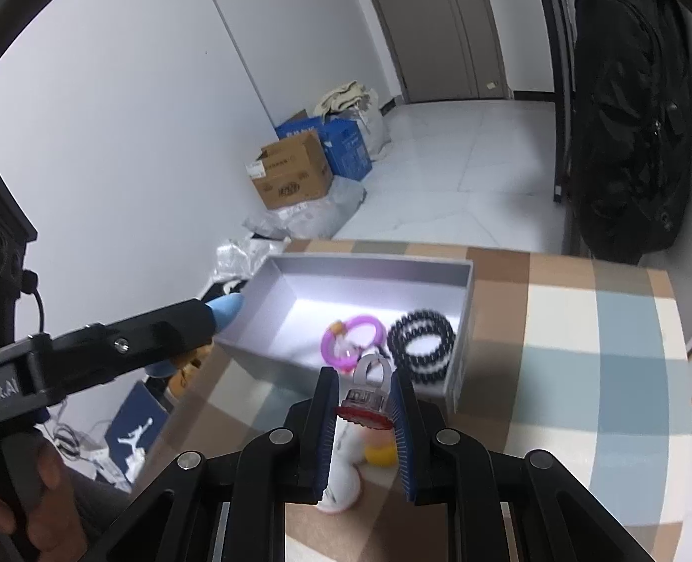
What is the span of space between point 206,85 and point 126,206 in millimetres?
545

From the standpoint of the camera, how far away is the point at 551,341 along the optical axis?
190mm

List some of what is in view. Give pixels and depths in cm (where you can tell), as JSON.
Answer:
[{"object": "checked tablecloth", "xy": [607, 351], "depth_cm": 16.2}, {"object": "black bead bracelet", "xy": [422, 338]}, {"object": "purple bracelet", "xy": [352, 336]}, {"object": "box", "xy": [283, 276], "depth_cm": 29.6}]

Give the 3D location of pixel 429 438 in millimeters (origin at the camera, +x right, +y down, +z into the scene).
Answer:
(22, 43, 74)

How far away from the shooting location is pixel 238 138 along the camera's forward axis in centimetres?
109.0

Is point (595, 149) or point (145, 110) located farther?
point (145, 110)

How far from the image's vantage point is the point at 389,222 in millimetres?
1099

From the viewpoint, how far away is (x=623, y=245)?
30.0 centimetres

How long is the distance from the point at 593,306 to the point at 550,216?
84.5 cm

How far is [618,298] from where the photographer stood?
0.183 metres

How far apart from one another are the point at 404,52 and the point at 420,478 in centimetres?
259.3

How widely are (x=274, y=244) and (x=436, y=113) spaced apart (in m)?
1.540

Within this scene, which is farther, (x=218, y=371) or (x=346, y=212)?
(x=346, y=212)

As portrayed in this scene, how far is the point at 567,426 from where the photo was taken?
144 millimetres

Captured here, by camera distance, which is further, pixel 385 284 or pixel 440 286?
pixel 385 284

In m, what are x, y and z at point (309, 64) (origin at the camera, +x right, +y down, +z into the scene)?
(-0.216, -1.163, 1.347)

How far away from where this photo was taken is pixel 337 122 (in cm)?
125.8

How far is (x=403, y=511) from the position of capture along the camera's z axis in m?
0.149
